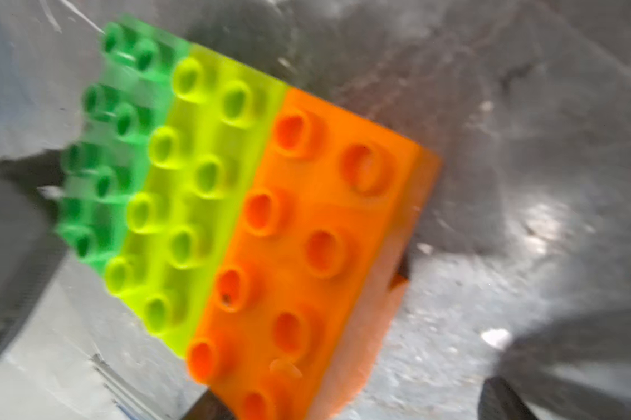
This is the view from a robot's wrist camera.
wrist view, how much up or down to line the jaws with the orange brick @ (319, 256), in centimeters?
Up by 4.4 centimeters
Determine the left-right offset of the orange brick @ (319, 256) from the fingertips. Measure in centimeters.
Left by 1.0 centimeters
